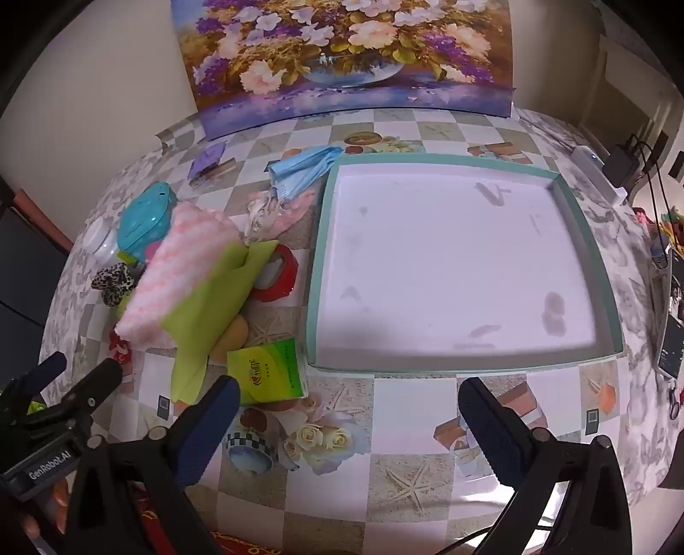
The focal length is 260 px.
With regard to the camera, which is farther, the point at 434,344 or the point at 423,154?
the point at 423,154

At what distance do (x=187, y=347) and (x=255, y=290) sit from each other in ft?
0.27

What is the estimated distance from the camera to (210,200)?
0.33 m

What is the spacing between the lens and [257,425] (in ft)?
0.65

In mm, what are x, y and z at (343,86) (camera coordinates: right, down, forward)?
(-5, -359, 333)

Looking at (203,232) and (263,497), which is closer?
(263,497)

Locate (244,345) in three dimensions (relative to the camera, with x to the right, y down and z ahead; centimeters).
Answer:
(-9.5, 4.2, 22.8)

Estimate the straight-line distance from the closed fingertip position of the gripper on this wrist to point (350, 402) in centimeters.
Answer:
8.0

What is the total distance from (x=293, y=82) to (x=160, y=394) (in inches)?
19.76

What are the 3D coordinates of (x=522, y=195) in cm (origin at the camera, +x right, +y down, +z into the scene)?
(21.3, -12.7, 24.8)

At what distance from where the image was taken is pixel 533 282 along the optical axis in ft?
0.68

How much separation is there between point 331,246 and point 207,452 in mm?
212

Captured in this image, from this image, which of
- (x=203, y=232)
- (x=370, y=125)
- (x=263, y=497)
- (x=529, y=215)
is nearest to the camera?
(x=263, y=497)

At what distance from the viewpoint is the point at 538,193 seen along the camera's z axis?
0.809ft

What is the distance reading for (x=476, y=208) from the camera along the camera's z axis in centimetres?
24.7

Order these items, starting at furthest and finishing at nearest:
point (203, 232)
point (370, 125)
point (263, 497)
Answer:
point (370, 125)
point (203, 232)
point (263, 497)

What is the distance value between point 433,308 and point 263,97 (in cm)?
45.5

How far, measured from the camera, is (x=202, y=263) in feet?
0.69

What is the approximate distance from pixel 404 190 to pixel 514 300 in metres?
0.16

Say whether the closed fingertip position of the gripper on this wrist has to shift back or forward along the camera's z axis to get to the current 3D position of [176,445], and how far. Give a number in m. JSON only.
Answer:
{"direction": "back", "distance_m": 0.072}

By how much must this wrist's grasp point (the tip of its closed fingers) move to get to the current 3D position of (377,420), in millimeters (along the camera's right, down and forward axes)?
(22, 57, 59)

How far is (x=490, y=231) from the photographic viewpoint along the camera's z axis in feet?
0.77

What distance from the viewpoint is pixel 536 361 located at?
7.09 inches

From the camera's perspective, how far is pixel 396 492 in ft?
0.53

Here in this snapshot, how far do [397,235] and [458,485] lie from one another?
0.759ft

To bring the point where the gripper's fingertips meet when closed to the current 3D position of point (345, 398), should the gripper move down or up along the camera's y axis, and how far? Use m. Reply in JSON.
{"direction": "down", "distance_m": 0.041}

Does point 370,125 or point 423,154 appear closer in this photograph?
point 423,154
